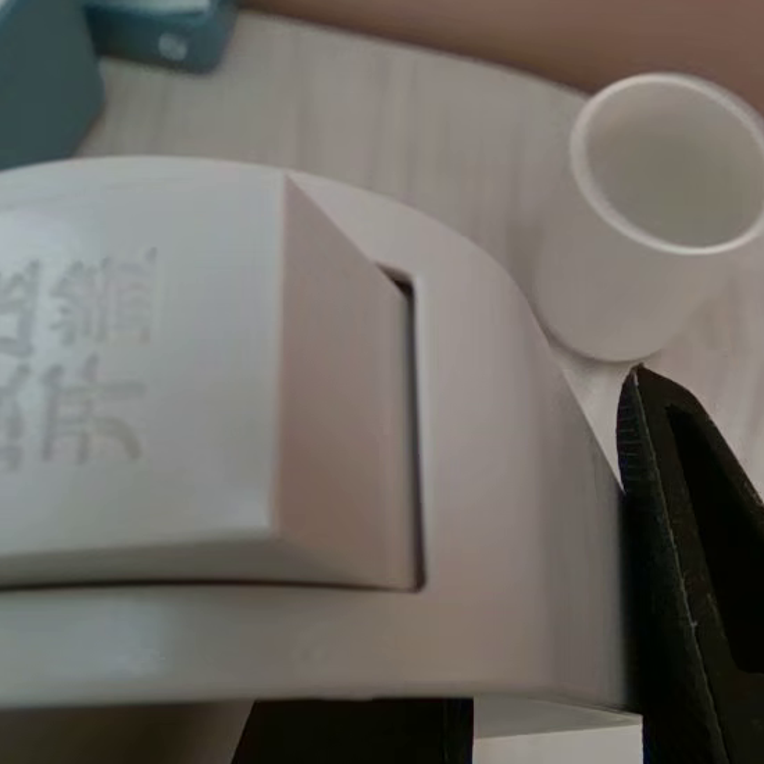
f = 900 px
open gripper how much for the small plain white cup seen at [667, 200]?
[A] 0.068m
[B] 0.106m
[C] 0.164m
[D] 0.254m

[A]

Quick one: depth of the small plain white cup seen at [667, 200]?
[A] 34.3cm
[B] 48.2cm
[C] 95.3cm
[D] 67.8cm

[A]

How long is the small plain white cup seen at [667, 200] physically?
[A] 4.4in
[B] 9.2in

[A]

